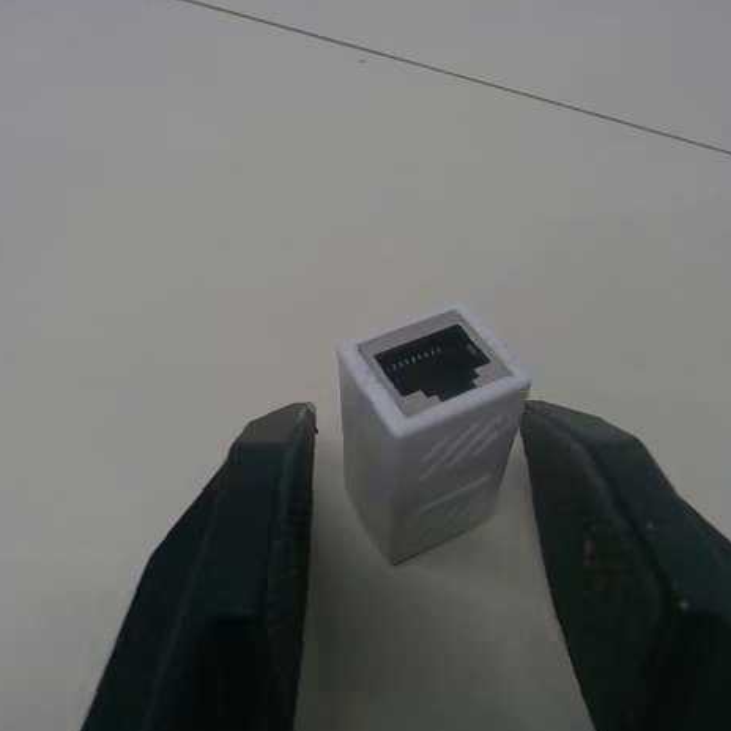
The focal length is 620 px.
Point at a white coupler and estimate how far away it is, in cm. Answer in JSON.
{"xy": [429, 435], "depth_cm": 7.7}
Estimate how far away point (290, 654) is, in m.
0.074
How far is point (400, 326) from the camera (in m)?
0.093
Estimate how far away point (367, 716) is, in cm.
8.1
